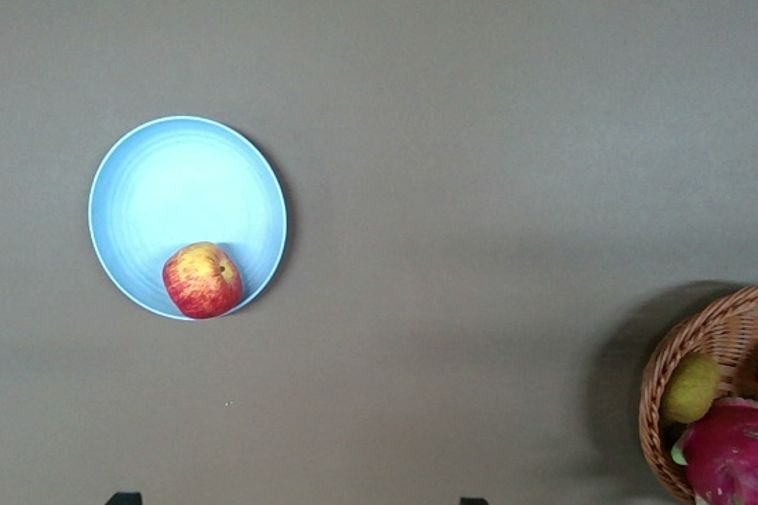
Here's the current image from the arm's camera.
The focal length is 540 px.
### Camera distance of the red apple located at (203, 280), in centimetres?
49.3 centimetres.

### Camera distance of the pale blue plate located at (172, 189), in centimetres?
54.1 centimetres.

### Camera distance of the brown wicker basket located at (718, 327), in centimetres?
53.9 centimetres.

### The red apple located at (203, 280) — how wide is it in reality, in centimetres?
6.9 centimetres.

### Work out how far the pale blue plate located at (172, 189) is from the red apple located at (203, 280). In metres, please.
0.116 metres.

